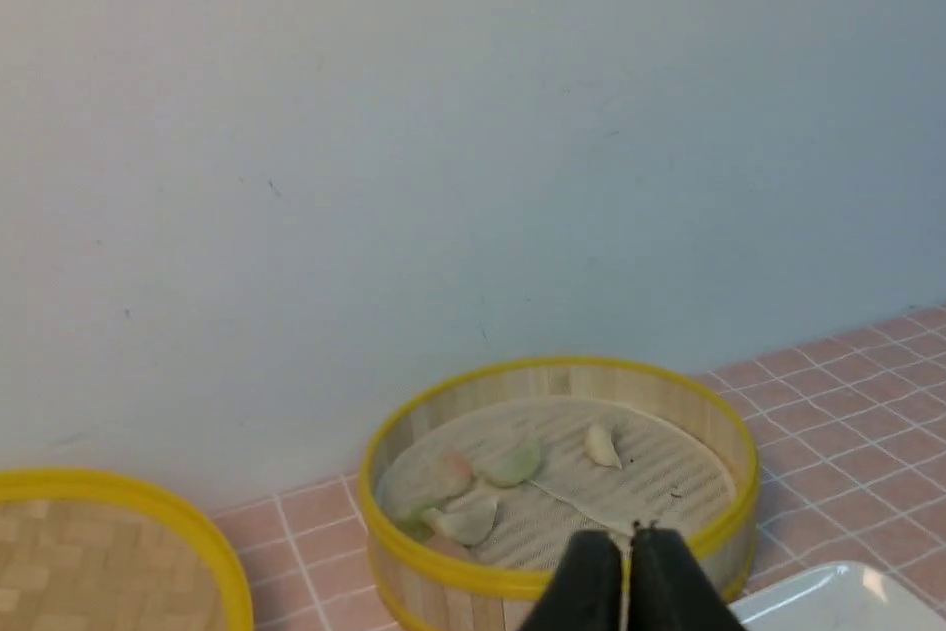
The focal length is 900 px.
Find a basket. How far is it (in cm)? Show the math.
Location: (685, 481)
Edge pixels: (368, 548), (752, 444)
Size in pixels = sqrt((752 - 368)^2 + (548 - 444)^2) = 398 px
Physical size: about 25.6 cm
Distance from the camera = focal length * physical size / size in pixels = 900 * 25.6 / 398 = 57.9 cm
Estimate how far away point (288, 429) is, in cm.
65.3
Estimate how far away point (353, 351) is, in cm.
65.2
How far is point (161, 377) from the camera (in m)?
0.592
